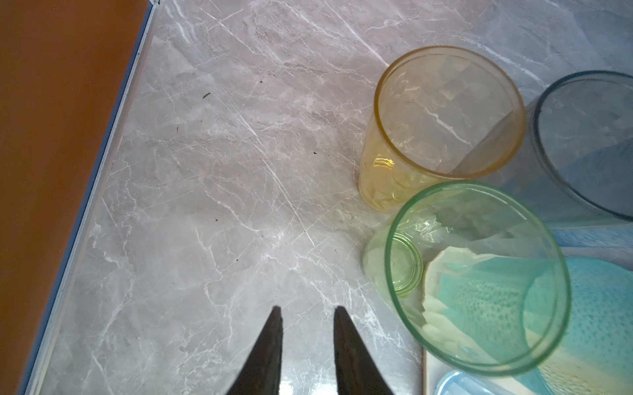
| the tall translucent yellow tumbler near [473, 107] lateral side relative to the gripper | right |
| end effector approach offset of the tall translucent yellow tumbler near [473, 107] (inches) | 4 |
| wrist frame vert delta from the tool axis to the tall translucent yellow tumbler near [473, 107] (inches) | up by 3 |
